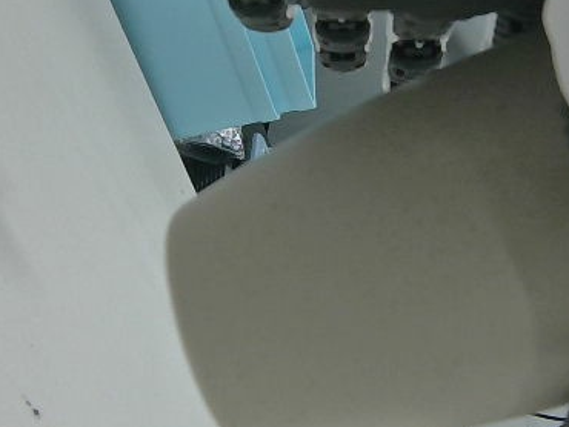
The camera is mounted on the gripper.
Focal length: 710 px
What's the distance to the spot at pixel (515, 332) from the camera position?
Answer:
105 millimeters.
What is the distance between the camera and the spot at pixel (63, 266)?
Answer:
367 millimeters.
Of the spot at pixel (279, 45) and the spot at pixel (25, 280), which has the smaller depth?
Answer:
The spot at pixel (25, 280).
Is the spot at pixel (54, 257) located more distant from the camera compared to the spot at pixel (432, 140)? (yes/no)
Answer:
Yes.
